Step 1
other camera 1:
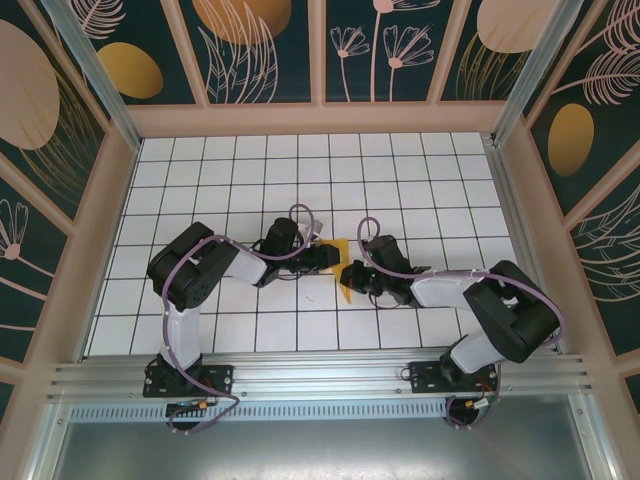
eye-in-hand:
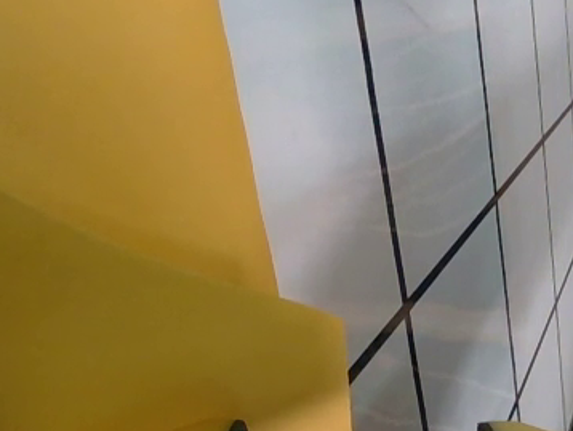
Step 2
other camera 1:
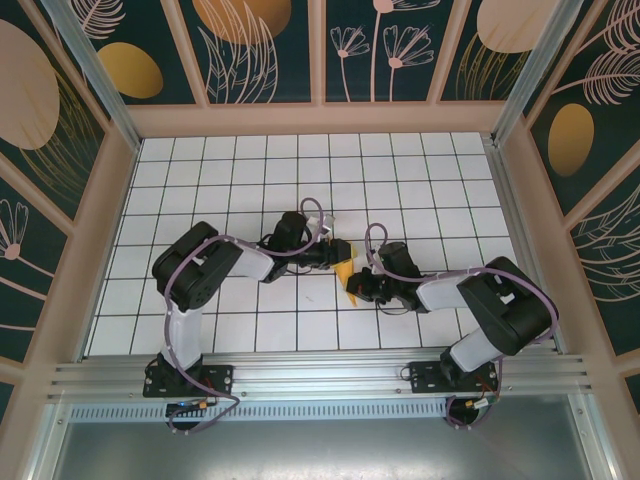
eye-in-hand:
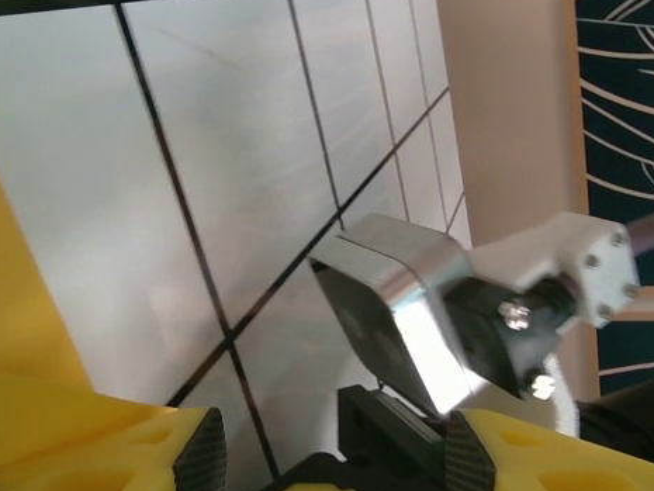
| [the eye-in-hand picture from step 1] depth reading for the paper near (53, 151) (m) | 0.08 |
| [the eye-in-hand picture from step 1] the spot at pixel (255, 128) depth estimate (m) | 0.12 |
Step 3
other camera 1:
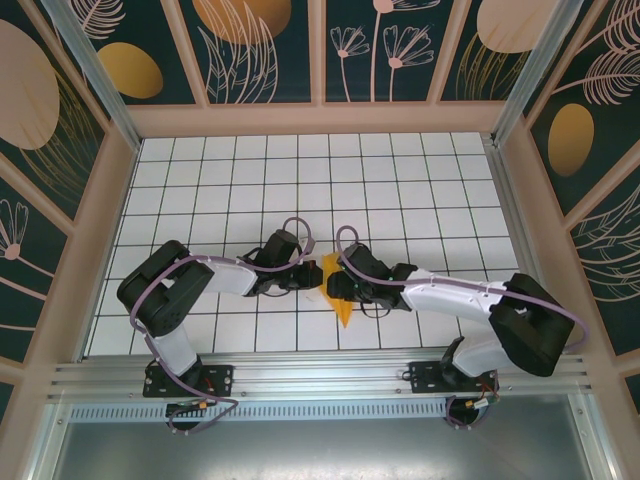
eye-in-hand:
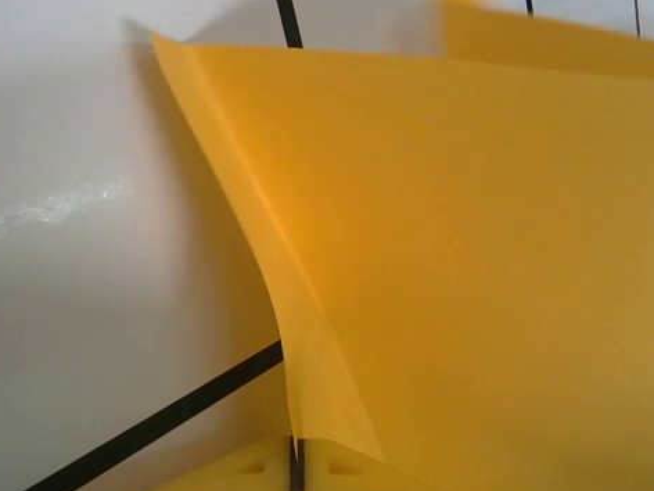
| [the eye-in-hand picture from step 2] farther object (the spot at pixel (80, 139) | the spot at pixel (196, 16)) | spot at pixel (196, 16) |
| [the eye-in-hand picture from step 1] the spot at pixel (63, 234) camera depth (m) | 0.08 |
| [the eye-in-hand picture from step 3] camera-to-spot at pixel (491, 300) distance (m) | 0.09 |
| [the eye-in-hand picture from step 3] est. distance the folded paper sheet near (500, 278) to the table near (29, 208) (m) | 0.07 |
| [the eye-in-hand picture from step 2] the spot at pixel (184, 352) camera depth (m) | 0.15 |
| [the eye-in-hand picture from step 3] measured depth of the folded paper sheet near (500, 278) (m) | 0.09 |
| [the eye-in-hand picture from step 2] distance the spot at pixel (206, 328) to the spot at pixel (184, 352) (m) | 0.01 |
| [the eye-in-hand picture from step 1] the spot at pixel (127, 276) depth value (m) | 0.09 |
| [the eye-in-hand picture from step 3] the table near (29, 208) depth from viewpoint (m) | 0.07 |
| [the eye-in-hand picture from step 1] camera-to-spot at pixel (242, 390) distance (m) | 0.10 |
